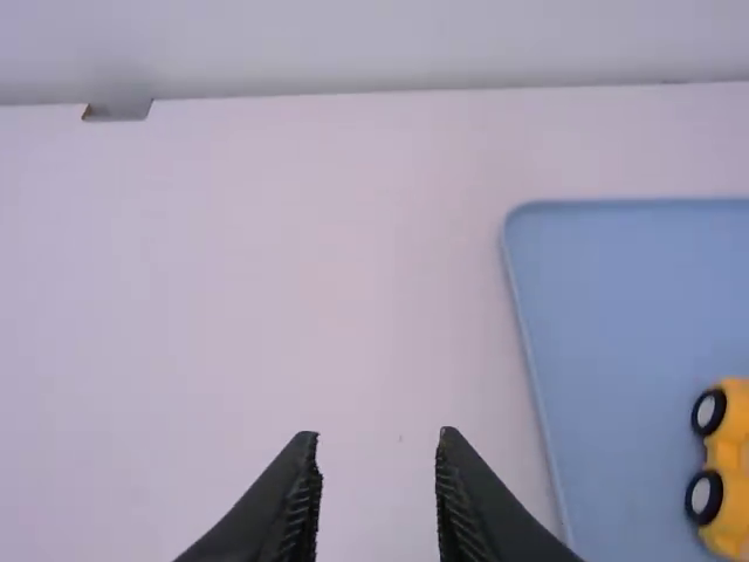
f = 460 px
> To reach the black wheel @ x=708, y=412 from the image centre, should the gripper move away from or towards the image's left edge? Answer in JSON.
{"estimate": "away from"}
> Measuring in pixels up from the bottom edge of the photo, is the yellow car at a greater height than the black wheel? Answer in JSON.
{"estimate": "no"}
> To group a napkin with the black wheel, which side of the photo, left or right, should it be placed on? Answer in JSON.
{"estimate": "right"}
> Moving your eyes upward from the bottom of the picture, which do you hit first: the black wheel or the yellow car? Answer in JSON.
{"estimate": "the yellow car"}
